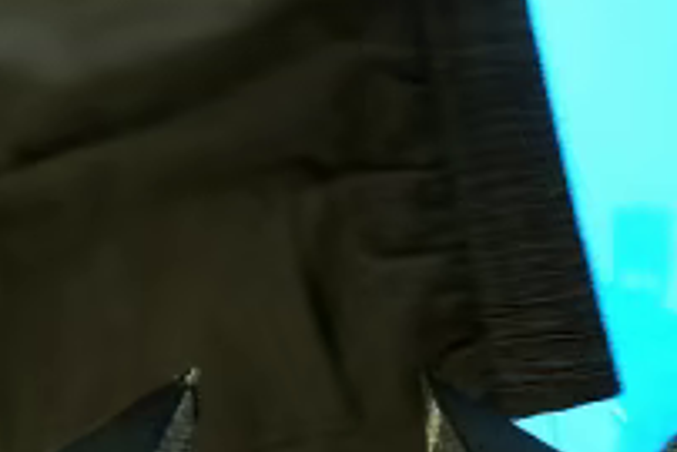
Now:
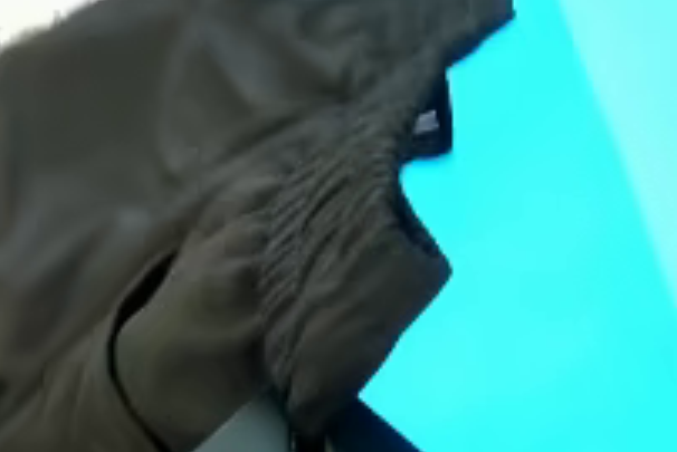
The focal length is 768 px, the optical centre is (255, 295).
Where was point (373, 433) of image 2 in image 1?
on the gripper
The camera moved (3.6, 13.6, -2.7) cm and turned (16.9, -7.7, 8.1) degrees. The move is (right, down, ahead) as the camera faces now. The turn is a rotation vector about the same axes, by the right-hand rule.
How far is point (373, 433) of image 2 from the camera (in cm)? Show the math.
In image 1: it moves with the camera, so can't triangulate
Depth by eye ≈ 13.2 cm
